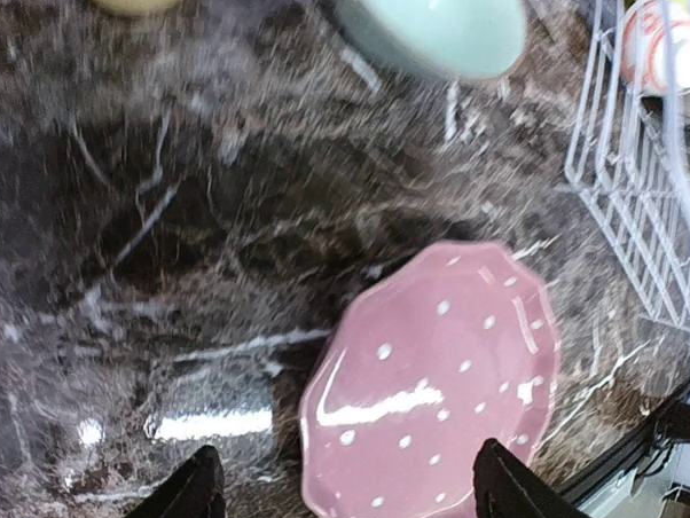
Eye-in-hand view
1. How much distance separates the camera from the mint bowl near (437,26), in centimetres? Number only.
18.7
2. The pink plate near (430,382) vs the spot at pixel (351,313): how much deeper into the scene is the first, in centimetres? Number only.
4.0
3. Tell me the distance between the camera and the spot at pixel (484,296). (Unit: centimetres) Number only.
22.7
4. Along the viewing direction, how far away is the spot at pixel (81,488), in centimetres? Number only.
13.5
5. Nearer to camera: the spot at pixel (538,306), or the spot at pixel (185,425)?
spot at pixel (185,425)
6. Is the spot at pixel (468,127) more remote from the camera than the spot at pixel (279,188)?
yes
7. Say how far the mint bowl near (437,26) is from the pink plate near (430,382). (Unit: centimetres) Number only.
19.8
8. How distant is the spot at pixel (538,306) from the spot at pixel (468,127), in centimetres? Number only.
12.5
